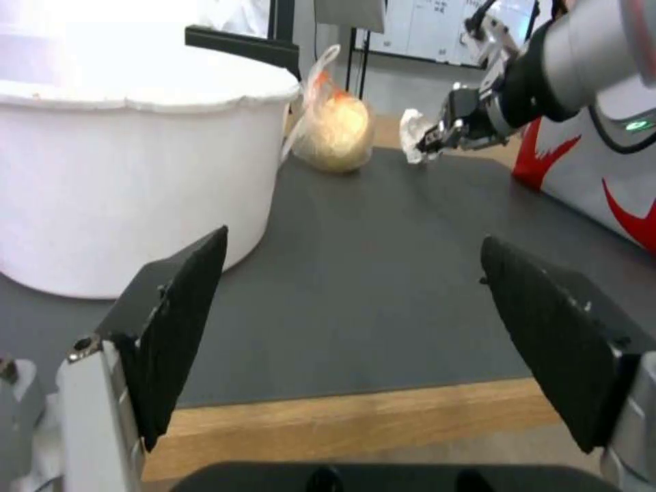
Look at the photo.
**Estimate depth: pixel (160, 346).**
8.5 cm.

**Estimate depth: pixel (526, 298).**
10.3 cm.

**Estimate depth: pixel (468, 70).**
316.1 cm.

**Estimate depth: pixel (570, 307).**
8.6 cm.

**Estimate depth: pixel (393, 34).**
274.0 cm.

